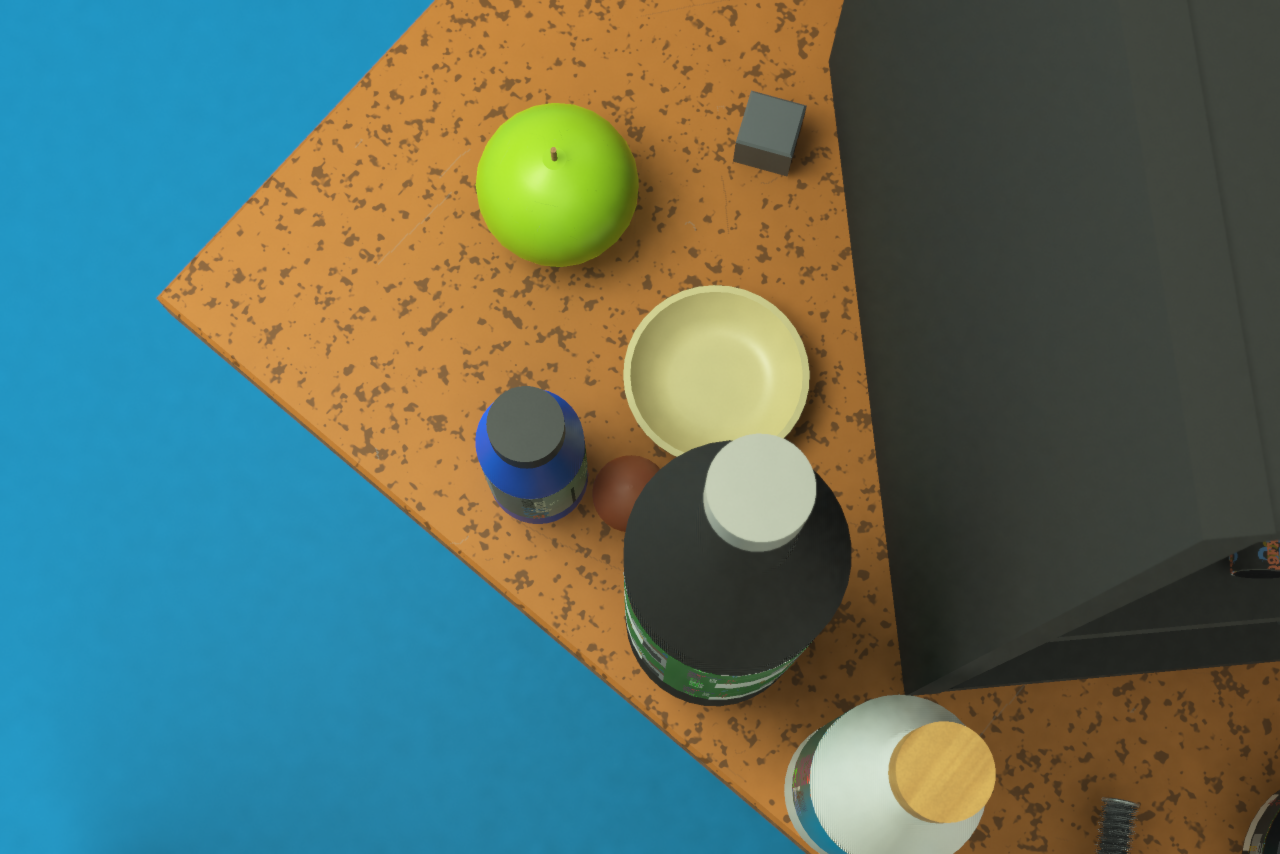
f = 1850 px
Measured from the camera, the surface at (x=797, y=363) is 80.4 centimetres away.
The segment joining the bottle @ (x=533, y=454) and the bowl @ (x=715, y=369) has a length of 13.6 centimetres.
Of the bowl @ (x=715, y=369) and the bottle @ (x=533, y=454), the one with the larger depth is the bowl.
From where the picture was taken, the surface at (x=188, y=11) is about 169.5 centimetres away.
